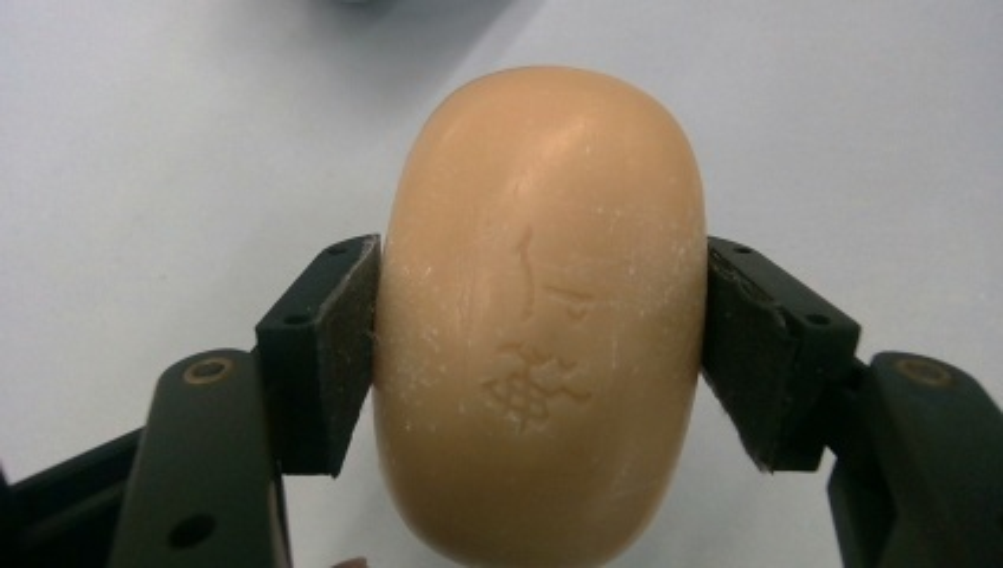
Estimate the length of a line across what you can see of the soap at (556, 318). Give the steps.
True span: about 5.6 cm
Edge pixels: (376, 307), (700, 328)
Span in the image = sqrt((700 - 376)^2 + (328 - 307)^2) = 325 px
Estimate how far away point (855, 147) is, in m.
0.175
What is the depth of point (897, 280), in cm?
17.1
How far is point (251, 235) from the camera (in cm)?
17.2
